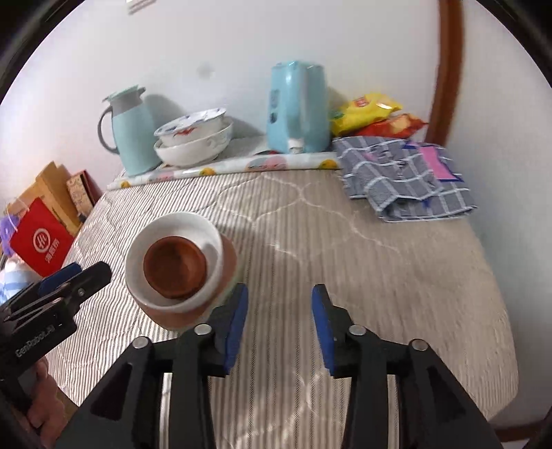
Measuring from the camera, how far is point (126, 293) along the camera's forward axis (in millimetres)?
262

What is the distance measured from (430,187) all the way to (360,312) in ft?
0.898

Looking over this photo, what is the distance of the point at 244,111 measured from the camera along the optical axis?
493 mm

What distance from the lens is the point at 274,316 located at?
0.774 ft

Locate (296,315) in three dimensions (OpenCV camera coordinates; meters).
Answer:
(0.019, 0.093, 0.234)

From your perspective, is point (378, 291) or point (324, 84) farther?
point (324, 84)

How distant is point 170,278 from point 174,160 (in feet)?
0.981

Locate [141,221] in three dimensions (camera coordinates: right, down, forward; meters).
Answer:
(-0.274, -0.027, 0.358)

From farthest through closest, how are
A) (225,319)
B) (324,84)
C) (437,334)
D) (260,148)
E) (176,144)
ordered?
(260,148), (176,144), (324,84), (437,334), (225,319)

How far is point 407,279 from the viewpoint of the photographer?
0.248 m

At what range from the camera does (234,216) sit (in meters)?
0.344

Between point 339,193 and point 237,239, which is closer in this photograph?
point 237,239

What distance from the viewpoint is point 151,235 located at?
230 millimetres

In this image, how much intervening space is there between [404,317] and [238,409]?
22.0 cm

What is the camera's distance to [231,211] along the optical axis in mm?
353

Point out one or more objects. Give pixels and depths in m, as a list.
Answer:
- brown bowl [174, 264]: 0.223 m
- white bowl [207, 231]: 0.235 m
- pink plate [229, 257]: 0.250 m

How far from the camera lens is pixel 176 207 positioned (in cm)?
37.5

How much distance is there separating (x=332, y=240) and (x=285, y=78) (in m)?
0.283
